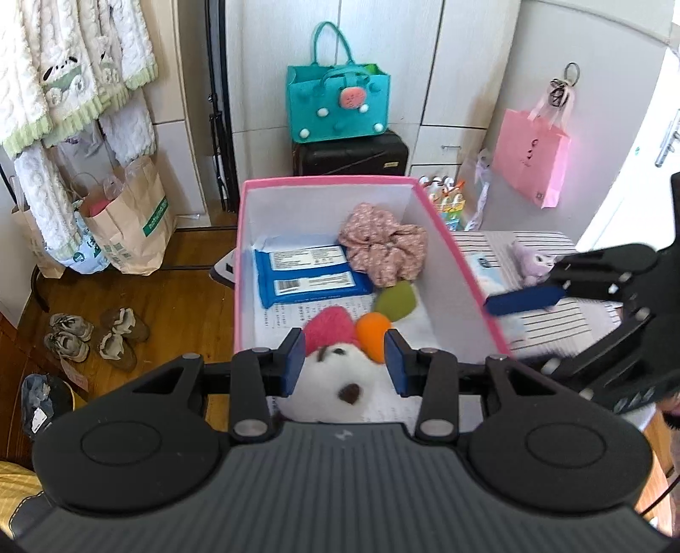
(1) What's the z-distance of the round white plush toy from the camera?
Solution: ~22.8 centimetres
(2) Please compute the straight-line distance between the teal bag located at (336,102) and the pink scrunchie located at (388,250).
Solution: ~62.3 centimetres
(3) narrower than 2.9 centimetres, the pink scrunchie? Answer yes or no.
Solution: no
